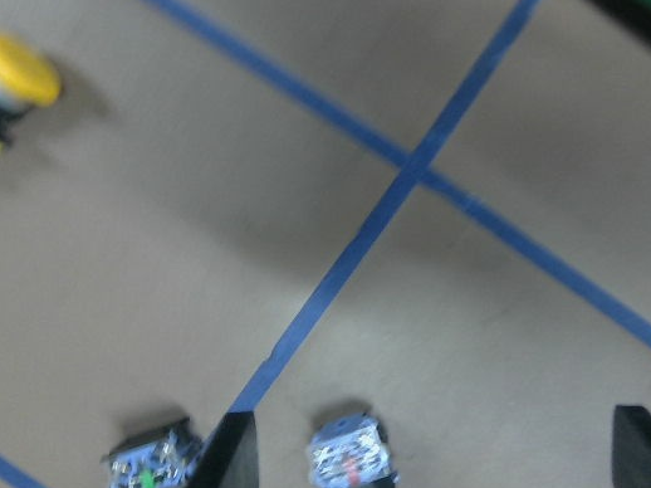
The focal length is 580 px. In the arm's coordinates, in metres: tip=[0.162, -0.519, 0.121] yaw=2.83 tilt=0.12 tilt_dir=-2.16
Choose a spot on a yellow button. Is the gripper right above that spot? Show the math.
Yellow button: at (21, 69)
Spot straight below the gripper: (403, 330)
Offset right in the picture ≈ -0.168 m
Offset up in the picture ≈ 0.126 m
Picture right, in the arm's axes = (cos(yaw), sin(yaw)) = (cos(2.83), sin(2.83)) = (-0.952, 0.307)
Picture up, in the arm's axes = (-sin(yaw), cos(yaw)) = (-0.307, -0.952)
Move = offset right × picture right + offset up × picture up = -0.168 × (-0.952, 0.307) + 0.126 × (-0.307, -0.952) = (0.121, -0.172) m
Goal = tip + move = (0.162, -0.519) + (0.121, -0.172) = (0.283, -0.691) m
Length of the move = √(0.121² + (-0.172)²) = 0.210 m
Lined up (within 0.02 m)? 0.210 ≥ 0.02, so no
